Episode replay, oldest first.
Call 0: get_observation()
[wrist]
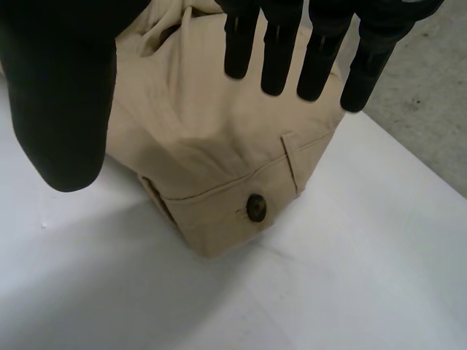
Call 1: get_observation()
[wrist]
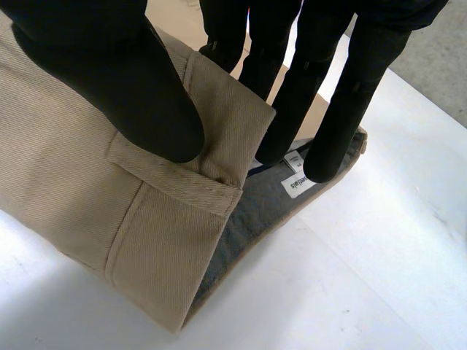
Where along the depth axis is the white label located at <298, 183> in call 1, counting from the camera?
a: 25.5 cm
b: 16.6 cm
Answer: a
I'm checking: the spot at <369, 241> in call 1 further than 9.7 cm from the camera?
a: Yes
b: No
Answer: a
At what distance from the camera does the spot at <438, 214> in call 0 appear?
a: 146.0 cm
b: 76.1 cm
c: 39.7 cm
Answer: c
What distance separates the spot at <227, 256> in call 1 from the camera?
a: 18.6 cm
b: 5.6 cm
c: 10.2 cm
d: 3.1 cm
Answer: a
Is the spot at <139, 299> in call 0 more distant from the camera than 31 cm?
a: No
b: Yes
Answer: a
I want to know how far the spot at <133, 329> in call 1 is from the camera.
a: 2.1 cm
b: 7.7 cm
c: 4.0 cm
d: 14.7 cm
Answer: d
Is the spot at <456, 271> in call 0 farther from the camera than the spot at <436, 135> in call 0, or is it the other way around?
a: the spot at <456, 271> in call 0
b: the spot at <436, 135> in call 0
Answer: b
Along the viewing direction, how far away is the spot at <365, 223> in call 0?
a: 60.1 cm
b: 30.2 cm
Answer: b
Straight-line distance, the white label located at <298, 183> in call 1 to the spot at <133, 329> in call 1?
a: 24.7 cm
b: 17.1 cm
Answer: b
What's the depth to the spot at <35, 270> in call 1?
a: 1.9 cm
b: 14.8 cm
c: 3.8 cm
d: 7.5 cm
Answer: b
